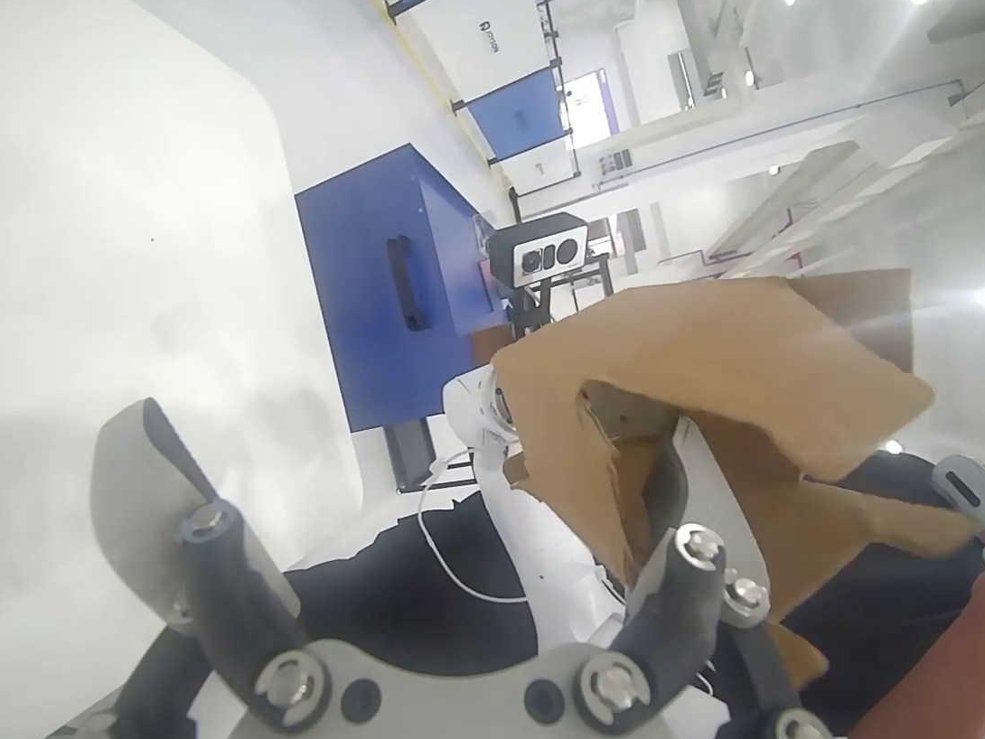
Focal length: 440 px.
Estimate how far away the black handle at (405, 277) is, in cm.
64.0
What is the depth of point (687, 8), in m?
4.75
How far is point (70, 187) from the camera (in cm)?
31.8
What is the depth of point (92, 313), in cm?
32.0
